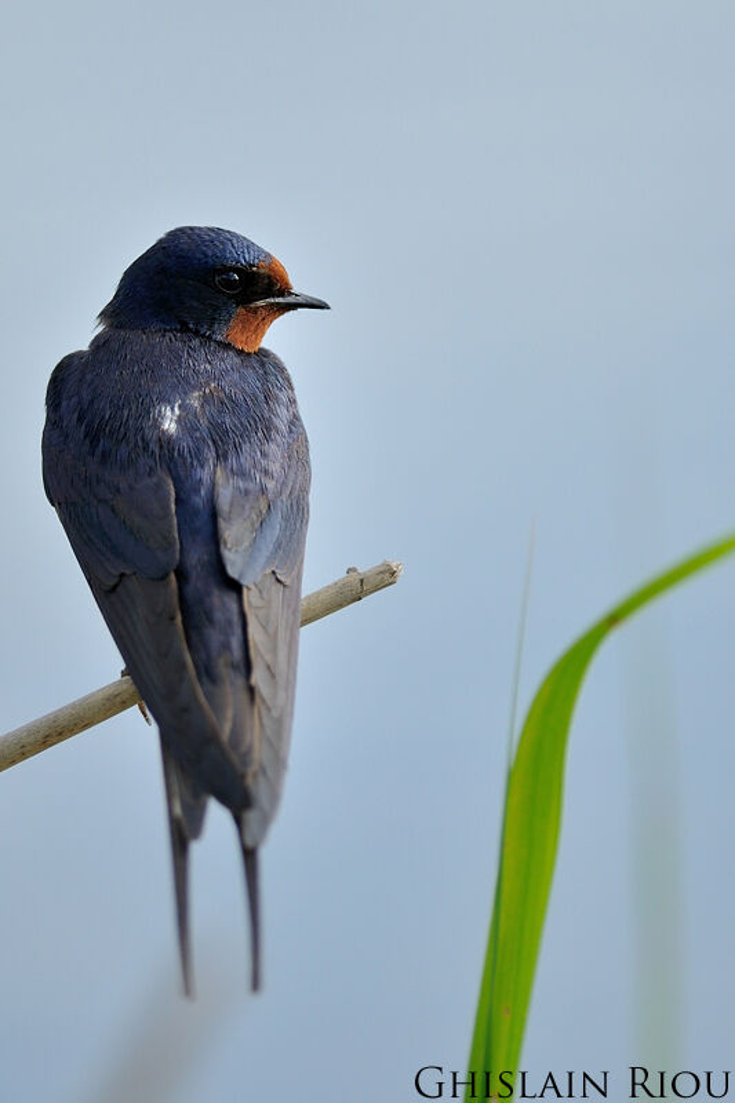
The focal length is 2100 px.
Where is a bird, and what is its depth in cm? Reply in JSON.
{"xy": [196, 524], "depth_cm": 44.3}
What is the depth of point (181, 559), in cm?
43.5
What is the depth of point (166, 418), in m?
0.47
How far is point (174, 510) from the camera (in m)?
0.45
